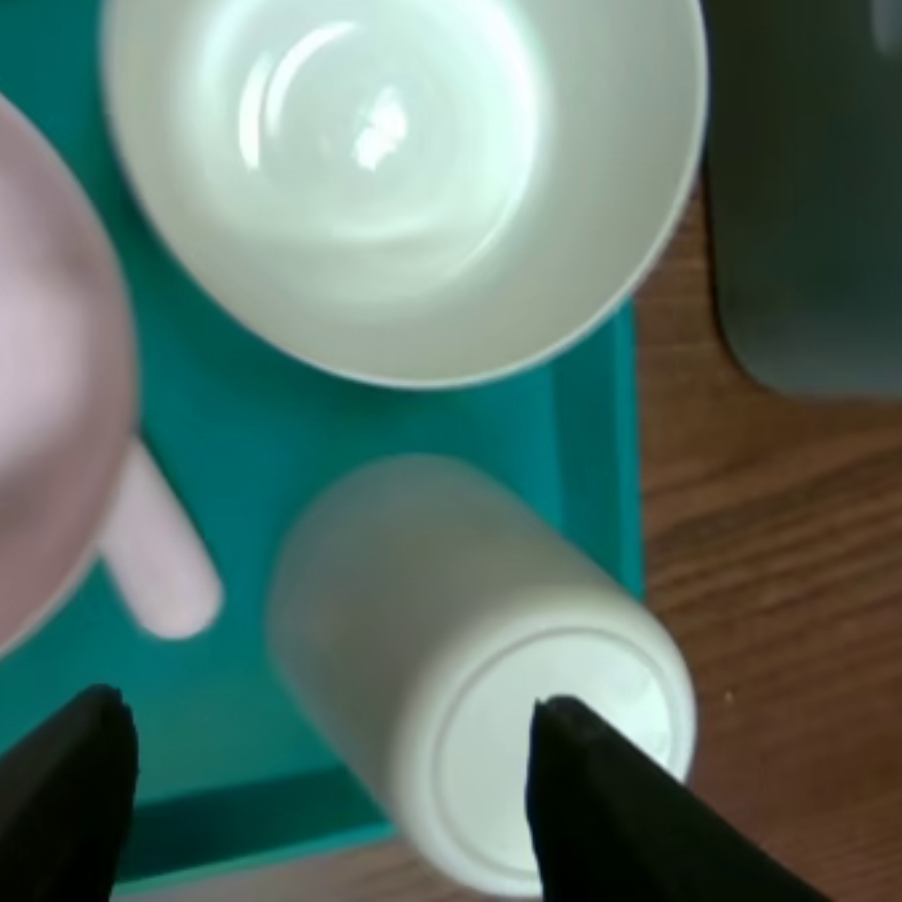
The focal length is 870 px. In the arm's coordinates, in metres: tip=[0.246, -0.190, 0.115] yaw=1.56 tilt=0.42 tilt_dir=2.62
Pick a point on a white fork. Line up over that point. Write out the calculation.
White fork: pixel (158, 560)
Spot straight below the gripper: (227, 515)
Offset right in the image ≈ -0.016 m
Offset up in the image ≈ -0.008 m
Image right, in the arm's axes = (cos(yaw), sin(yaw)) = (cos(1.56), sin(1.56)) = (0.011, 1.000)
Image up, in the arm's axes = (-sin(yaw), cos(yaw)) = (-1.000, 0.011)
Move = offset right × image right + offset up × image up = -0.016 × (0.011, 1.000) + (-0.008) × (-1.000, 0.011) = (0.008, -0.016) m
Target = tip + move = (0.246, -0.190) + (0.008, -0.016) = (0.254, -0.206) m
Distance to move = √(0.008² + (-0.016)²) = 0.018 m
Lined up before the move (within 0.02 m)? 0.018 < 0.02, so yes
